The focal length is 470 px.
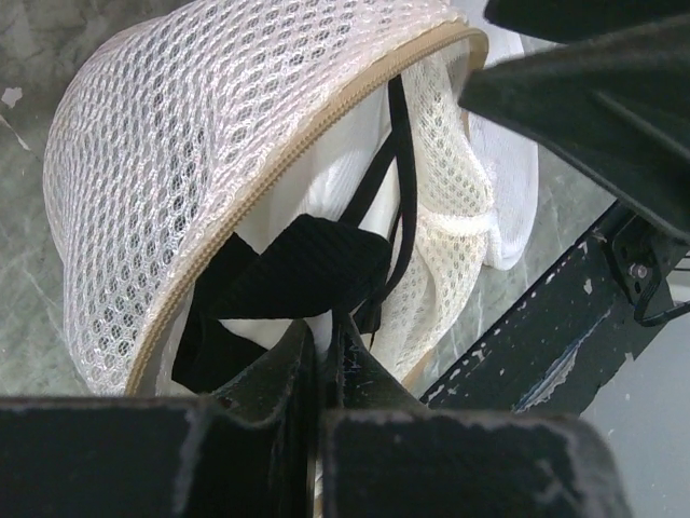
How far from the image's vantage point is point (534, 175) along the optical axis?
313 millimetres

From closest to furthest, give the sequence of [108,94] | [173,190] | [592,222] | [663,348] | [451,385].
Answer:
[173,190], [108,94], [451,385], [592,222], [663,348]

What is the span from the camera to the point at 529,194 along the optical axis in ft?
1.029

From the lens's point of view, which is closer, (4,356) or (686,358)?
(4,356)

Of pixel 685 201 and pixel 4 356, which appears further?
pixel 4 356

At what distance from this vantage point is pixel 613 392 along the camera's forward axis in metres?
0.378

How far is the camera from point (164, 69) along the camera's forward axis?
0.114m

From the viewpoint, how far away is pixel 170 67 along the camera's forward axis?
0.371 feet

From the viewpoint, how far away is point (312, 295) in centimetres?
10.8

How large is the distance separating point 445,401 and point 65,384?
219mm

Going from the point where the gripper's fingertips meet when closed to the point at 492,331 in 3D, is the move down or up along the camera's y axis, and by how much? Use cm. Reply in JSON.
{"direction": "down", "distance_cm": 3.2}

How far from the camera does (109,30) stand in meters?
0.205

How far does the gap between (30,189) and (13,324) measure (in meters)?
0.059

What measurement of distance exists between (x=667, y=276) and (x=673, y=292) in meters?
0.016

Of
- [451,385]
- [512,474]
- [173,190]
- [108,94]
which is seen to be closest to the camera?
[512,474]

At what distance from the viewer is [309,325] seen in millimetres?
120

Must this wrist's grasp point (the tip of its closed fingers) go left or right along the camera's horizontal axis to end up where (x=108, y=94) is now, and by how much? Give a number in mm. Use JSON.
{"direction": "left", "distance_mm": 59}

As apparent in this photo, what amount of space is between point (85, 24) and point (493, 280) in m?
0.267

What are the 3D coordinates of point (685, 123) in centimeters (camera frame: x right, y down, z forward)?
(8.5, -3.4, 11.4)

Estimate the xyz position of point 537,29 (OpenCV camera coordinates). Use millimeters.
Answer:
(62, -74, 149)

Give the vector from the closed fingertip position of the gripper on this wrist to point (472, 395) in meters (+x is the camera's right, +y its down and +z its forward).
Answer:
(0.092, 0.074, 0.166)

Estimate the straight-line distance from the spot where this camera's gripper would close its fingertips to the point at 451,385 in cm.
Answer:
18.6

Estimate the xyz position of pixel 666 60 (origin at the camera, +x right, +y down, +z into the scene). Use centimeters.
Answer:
(7.3, -4.5, 10.4)

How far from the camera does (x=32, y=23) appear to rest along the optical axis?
0.193m

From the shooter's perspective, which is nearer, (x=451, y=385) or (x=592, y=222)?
(x=451, y=385)

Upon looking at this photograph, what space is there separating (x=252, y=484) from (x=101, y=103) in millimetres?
116

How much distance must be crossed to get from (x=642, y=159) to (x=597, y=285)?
0.259 m
